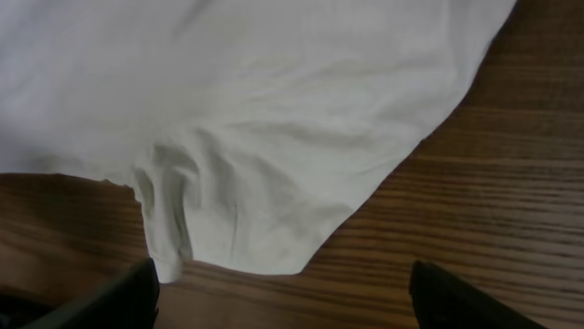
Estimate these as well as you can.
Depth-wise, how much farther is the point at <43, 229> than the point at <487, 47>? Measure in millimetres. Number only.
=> 203
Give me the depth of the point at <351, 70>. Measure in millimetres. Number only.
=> 166
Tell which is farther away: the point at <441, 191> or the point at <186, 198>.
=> point at <186, 198>
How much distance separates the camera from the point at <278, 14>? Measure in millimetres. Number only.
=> 169
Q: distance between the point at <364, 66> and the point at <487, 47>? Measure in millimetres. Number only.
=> 57
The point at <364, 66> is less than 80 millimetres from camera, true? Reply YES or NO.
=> NO
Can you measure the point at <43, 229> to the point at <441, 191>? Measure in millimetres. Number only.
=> 412
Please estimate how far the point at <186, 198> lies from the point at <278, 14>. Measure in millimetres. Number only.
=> 144
